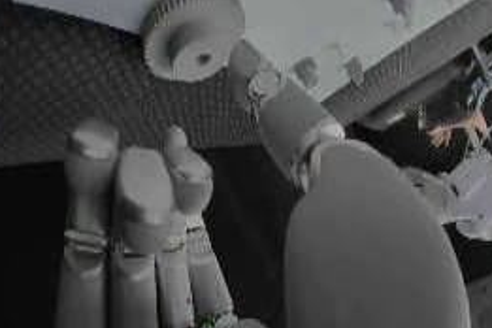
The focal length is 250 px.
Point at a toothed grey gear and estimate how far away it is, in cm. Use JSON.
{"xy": [189, 36], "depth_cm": 11.8}
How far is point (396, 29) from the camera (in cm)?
24.7
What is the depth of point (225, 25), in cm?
12.5
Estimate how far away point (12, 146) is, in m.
0.147
